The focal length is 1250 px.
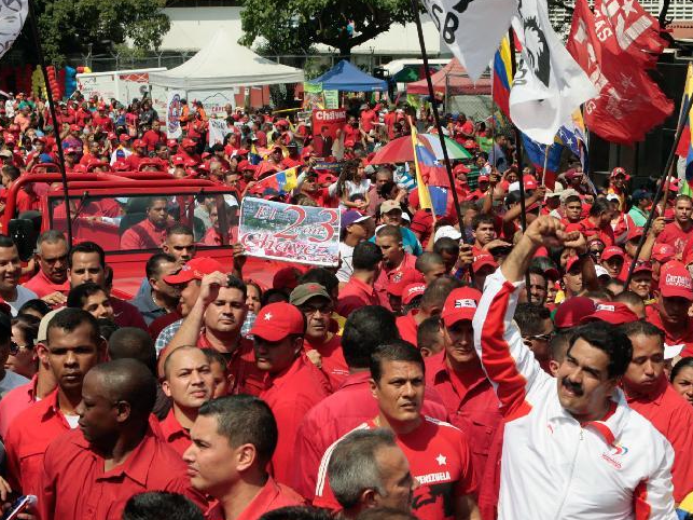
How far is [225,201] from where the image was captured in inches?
439

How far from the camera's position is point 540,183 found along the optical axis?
16.1 m

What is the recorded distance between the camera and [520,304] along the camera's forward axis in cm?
653

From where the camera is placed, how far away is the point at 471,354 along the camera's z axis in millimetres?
5651

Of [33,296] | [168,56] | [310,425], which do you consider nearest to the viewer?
[310,425]

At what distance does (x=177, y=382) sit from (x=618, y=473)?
198 centimetres

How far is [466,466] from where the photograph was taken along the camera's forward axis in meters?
4.77

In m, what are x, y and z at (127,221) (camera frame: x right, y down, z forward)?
(-1.91, -0.33, 10.95)

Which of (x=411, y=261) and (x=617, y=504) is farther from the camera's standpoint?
(x=411, y=261)

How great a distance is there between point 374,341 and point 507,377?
1.24 meters

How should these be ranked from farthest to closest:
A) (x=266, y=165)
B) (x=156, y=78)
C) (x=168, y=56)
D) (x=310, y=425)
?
(x=168, y=56), (x=156, y=78), (x=266, y=165), (x=310, y=425)

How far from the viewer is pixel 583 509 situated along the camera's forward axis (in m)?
4.34

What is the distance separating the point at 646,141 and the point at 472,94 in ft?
28.3

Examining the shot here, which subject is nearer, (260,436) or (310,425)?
(260,436)

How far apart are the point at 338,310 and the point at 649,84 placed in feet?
14.2

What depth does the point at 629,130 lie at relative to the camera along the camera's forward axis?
1089 cm

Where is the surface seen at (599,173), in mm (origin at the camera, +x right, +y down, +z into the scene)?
(4752, -1628, 23388)

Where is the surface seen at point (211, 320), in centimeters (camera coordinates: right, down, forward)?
(-71, 32, 662)

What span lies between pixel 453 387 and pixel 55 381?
1818mm

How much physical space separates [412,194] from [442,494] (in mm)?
11131

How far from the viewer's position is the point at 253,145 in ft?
83.2

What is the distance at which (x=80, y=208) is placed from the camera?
10.8m

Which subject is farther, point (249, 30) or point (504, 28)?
point (249, 30)
